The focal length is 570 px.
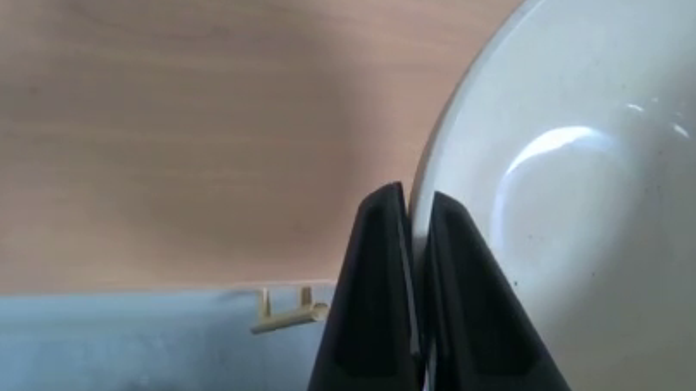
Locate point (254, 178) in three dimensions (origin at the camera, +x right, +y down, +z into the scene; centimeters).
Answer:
(-3.5, -0.6, 21.2)

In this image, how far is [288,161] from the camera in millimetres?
220

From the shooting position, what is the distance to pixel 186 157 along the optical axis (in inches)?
8.03

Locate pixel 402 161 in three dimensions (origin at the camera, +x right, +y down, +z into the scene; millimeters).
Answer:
(23, -15, 242)

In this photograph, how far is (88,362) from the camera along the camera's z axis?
2.748ft

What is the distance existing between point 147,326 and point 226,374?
0.153 metres

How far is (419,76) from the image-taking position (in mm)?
261

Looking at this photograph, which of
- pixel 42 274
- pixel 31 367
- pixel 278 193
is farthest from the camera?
pixel 31 367

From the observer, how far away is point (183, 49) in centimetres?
21.6

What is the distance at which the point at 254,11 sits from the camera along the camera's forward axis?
23.4 centimetres

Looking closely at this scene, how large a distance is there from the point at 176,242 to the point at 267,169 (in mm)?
44

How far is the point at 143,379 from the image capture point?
2.849 feet

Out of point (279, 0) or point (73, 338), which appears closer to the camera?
point (279, 0)

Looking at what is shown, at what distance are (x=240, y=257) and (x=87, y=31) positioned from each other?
0.313 feet

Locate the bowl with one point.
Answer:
(683, 212)

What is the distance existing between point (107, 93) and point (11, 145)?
0.035 meters

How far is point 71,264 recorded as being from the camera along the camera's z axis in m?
0.178

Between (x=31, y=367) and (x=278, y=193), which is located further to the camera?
(x=31, y=367)
